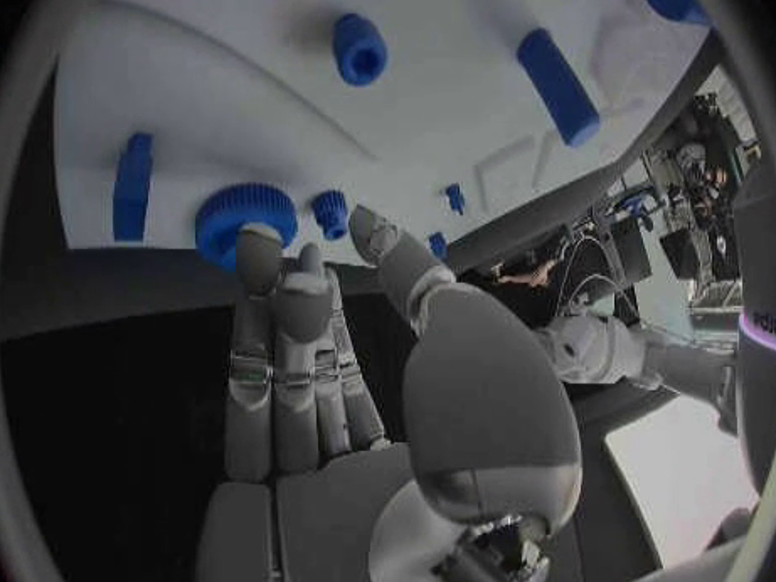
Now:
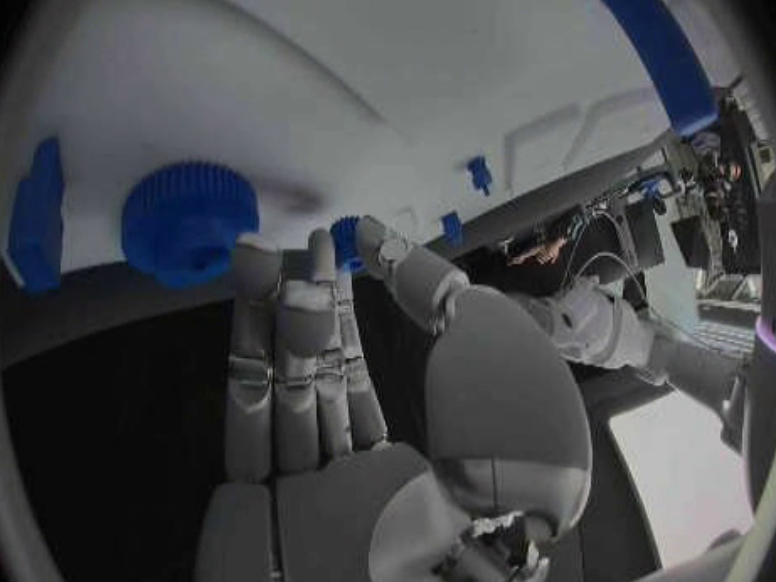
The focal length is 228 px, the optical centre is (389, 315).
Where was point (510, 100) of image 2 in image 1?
[473, 138]
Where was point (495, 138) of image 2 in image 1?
[467, 169]
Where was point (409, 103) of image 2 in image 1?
[394, 146]
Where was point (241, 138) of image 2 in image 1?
[276, 166]
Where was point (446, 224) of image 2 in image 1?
[432, 244]
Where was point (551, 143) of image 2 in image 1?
[515, 169]
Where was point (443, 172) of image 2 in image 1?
[425, 197]
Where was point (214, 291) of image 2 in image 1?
[226, 296]
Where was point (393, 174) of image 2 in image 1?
[383, 198]
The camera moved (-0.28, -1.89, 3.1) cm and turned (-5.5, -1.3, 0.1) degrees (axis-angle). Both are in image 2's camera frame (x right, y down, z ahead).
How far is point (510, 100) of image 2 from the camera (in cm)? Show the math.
Same point in image 1: (473, 138)
Lens distortion: too large to triangulate
Estimated depth ≈ 8.4 cm
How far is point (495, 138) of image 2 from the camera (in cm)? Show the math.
Same point in image 1: (467, 169)
Lens distortion: too large to triangulate
Estimated depth ≈ 11.8 cm
